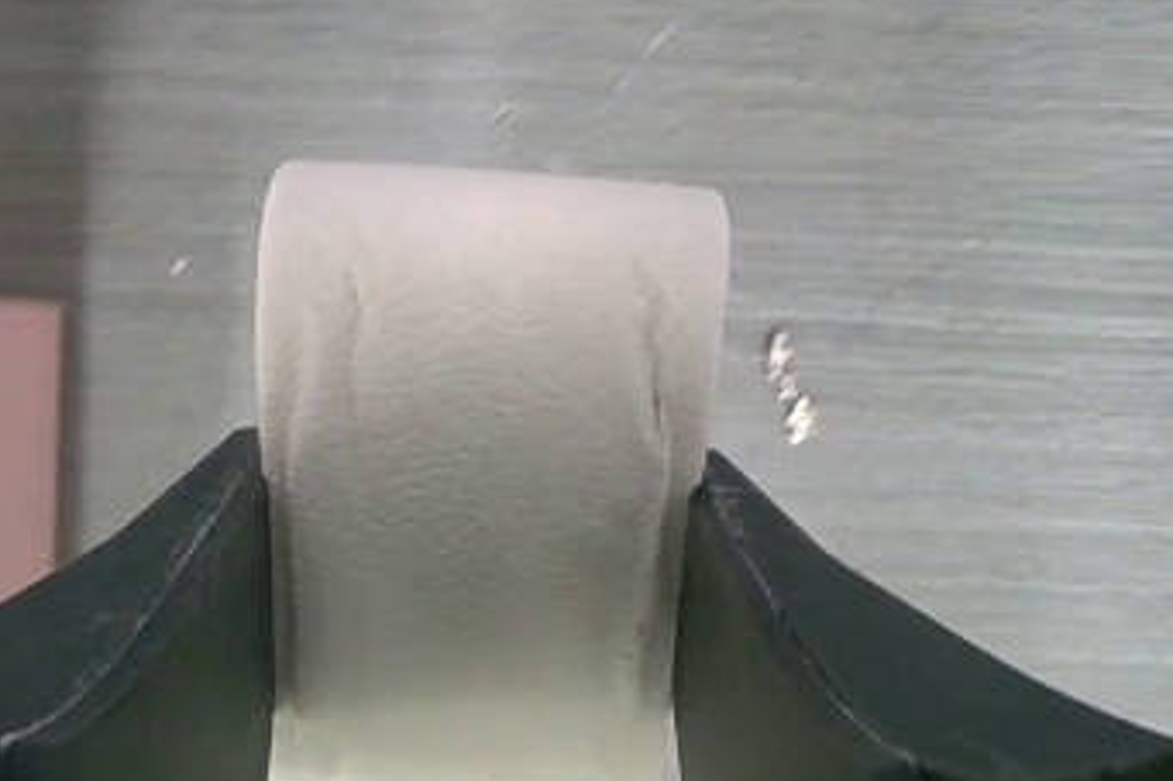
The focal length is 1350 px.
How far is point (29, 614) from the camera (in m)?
0.09
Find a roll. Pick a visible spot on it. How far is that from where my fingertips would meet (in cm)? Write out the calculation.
Where the fingertips would meet: at (475, 467), depth ~ 14.9 cm
Roll: at (490, 349), depth ~ 12.3 cm
Ahead = object depth - fingertip depth = 12.3 - 14.9 = -2.6 cm
Right of the fingertips ~ 0.2 cm
Down from the fingertips ~ -1.4 cm
Distance = sqrt(ahead**2 + right**2 + down**2) = sqrt((-2.6)**2 + 0.2**2 + (-1.4)**2) = 3.0 cm
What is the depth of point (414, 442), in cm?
12.5
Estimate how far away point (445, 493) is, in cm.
12.5
